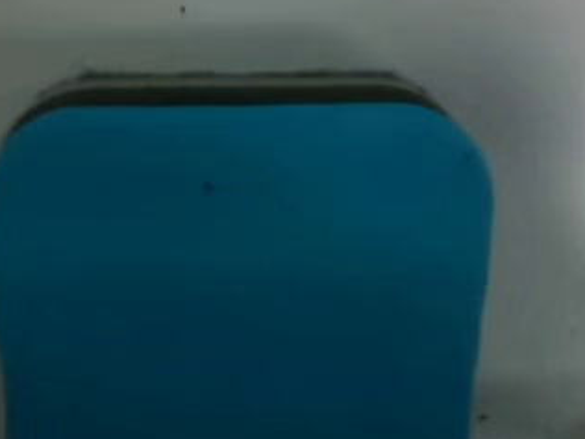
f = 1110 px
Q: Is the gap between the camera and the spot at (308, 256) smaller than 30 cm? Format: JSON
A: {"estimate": true}
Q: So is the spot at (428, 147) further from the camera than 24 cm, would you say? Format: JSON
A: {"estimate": false}
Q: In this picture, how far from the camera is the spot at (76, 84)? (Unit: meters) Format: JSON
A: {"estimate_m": 0.129}
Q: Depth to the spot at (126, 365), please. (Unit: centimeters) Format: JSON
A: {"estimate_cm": 12.0}
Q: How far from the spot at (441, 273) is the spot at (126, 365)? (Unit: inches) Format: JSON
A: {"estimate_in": 1.4}
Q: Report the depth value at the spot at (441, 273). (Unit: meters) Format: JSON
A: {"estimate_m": 0.119}
